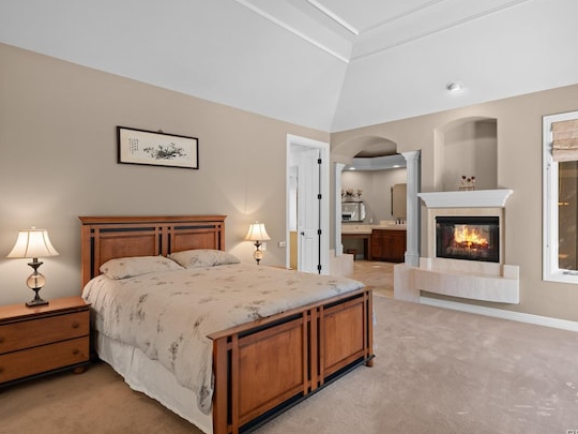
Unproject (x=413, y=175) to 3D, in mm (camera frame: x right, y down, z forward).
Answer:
(1919, -643, 5458)

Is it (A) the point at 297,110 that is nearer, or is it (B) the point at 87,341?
(B) the point at 87,341

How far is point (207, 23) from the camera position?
3.59m

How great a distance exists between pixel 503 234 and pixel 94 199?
4763 millimetres

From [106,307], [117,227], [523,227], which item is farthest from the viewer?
[523,227]

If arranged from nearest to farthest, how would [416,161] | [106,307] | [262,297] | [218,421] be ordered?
[218,421] → [262,297] → [106,307] → [416,161]

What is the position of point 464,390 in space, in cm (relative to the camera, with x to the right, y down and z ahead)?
(130, 129, 264)

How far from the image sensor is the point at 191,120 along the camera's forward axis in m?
4.33

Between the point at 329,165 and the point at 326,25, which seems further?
the point at 329,165

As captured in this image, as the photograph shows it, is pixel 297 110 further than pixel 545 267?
Yes

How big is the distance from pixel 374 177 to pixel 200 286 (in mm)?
7941

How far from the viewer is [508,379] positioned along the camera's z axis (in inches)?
111

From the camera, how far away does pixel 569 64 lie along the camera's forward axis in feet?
12.6

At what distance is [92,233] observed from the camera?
3438 mm

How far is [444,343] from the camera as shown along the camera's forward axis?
360 cm

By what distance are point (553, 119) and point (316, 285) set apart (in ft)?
11.6

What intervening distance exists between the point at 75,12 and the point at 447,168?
16.1 ft

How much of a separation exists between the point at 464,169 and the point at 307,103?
2.53 meters

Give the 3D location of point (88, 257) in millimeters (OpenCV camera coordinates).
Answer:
(-1902, 385, 3408)

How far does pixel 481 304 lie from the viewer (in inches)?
183

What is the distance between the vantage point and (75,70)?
342 centimetres

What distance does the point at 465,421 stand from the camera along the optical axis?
7.41 feet

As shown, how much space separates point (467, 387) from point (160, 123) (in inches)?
153
